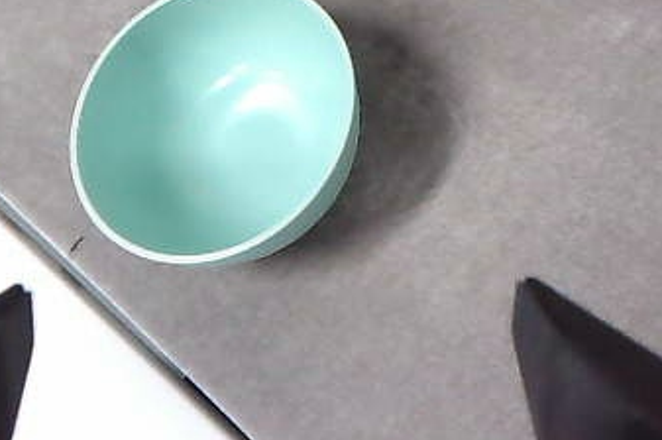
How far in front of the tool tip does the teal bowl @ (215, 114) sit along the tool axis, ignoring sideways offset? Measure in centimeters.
26.5 cm.
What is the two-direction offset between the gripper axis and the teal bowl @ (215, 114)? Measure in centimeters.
2.6 cm left, 7.9 cm down.
